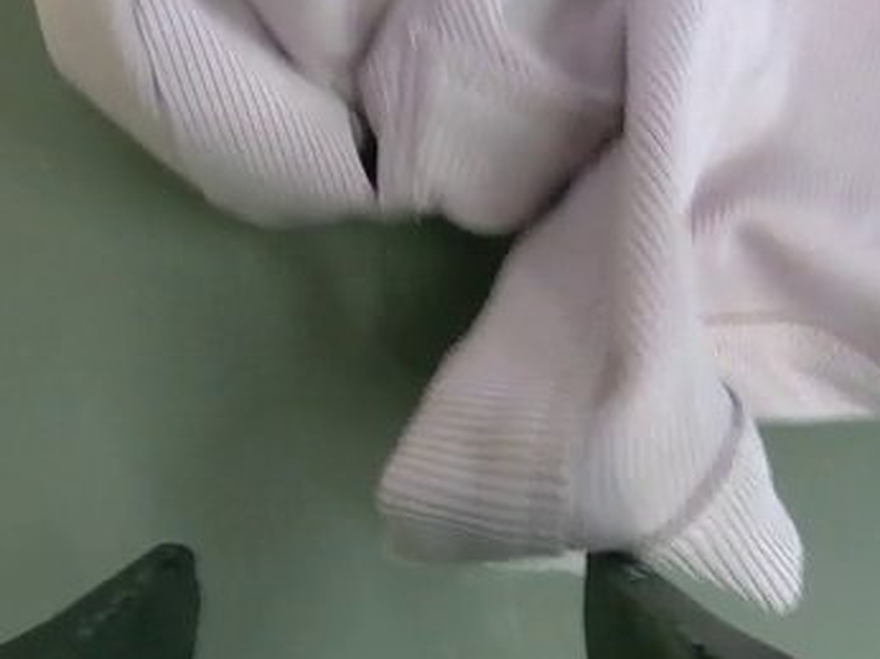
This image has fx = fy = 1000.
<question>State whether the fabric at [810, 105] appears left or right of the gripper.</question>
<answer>right</answer>
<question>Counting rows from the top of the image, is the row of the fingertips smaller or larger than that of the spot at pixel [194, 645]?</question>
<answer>smaller</answer>
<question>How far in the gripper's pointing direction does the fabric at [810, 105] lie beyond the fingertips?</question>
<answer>0.072 meters</answer>
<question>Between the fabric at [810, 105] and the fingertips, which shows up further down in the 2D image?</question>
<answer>the fingertips</answer>
